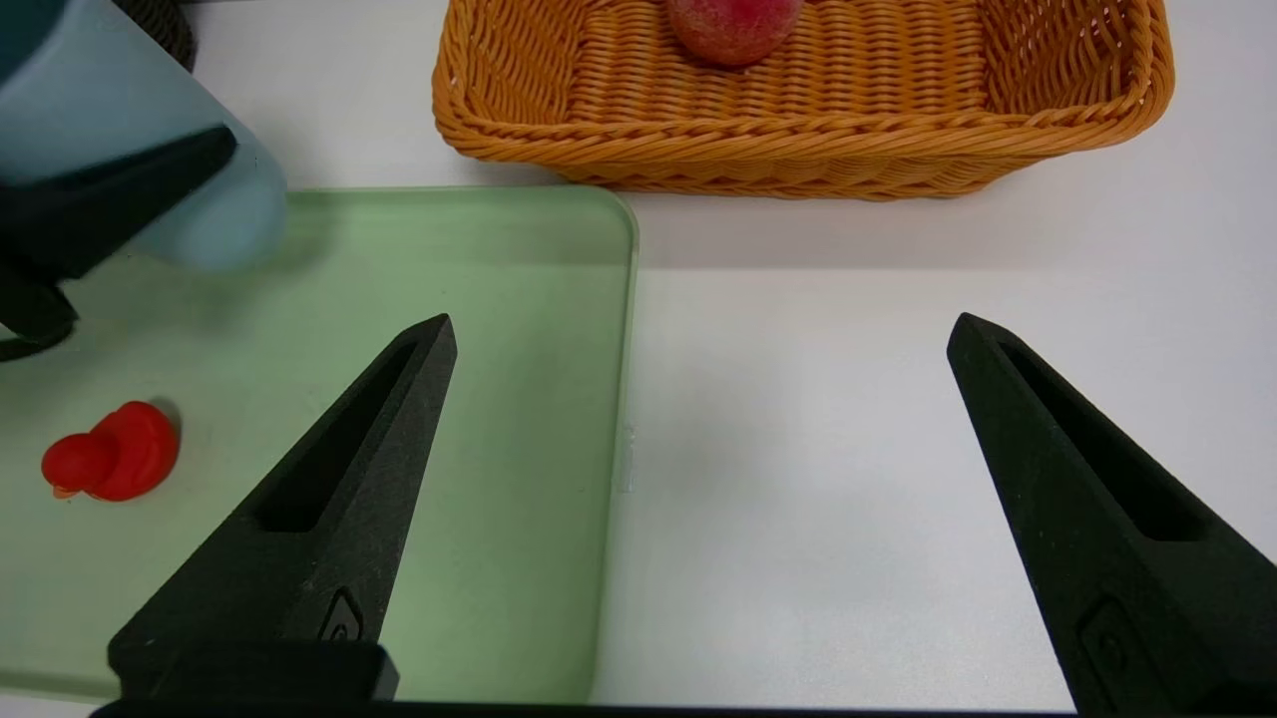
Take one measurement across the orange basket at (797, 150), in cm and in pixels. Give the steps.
Actual size ~ 29.1 cm
Opposite edges: (432, 100), (1170, 100)
Apparent size = 1170 - 432 = 738 px
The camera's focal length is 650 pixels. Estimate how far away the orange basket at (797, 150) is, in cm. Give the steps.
Depth = focal length * actual size / apparent size = 650 * 29.1 / 738 = 25.6 cm
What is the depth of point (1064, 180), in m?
0.330
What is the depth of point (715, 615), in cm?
27.9
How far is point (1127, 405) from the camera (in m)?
0.288
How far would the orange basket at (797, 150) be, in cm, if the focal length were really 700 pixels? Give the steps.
Depth = focal length * actual size / apparent size = 700 * 29.1 / 738 = 27.6 cm
